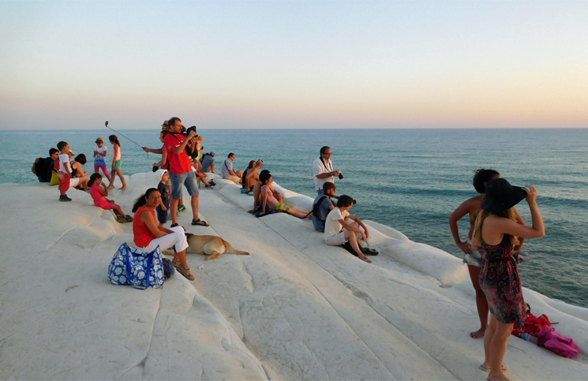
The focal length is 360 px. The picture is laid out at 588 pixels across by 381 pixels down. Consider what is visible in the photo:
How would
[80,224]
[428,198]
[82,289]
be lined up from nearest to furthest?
[82,289]
[80,224]
[428,198]

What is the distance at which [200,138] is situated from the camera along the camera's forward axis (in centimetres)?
926

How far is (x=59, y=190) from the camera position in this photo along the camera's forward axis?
9688 mm

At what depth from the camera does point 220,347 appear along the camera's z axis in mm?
3693

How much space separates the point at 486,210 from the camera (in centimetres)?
330

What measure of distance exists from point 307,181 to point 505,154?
3640 centimetres

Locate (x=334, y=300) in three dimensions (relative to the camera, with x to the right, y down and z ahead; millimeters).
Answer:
(592, 1625, 5344)

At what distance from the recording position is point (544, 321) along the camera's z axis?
4688mm

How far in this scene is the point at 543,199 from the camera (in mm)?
21031

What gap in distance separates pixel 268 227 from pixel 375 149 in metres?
58.3

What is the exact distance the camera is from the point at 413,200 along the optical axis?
20844 millimetres

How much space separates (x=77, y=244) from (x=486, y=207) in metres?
6.09

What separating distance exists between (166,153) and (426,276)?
5.69 meters

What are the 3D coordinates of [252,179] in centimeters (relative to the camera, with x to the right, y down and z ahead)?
(-139, -37, 1207)

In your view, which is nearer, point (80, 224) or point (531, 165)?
point (80, 224)

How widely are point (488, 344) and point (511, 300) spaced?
2.46 ft

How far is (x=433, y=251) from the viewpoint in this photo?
770cm

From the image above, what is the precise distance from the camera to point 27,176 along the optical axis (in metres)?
33.3

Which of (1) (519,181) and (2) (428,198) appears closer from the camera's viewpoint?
(2) (428,198)

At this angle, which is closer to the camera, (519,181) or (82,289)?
(82,289)

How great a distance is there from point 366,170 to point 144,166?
965 inches

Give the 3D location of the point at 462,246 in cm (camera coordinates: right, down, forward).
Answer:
(201, 67, 433)

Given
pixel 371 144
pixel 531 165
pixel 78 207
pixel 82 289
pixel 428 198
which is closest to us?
pixel 82 289
